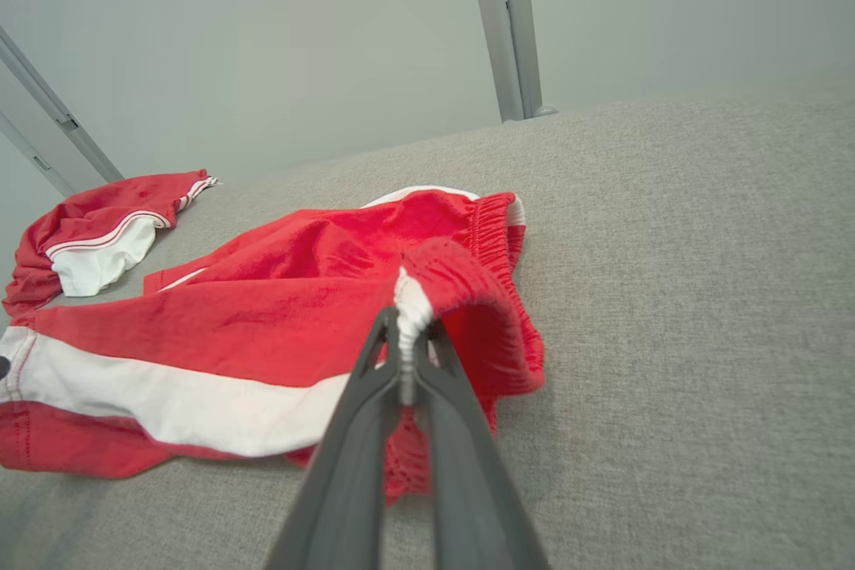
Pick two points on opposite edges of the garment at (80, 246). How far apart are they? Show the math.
Actual size ≈ 26.7 cm
Opposite edges: (3, 303), (180, 173)
Size in pixels = √((180 - 3)² + (303 - 173)²) = 220 px
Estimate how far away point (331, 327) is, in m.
0.181
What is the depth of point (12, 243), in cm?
80.9
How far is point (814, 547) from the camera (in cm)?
10.0
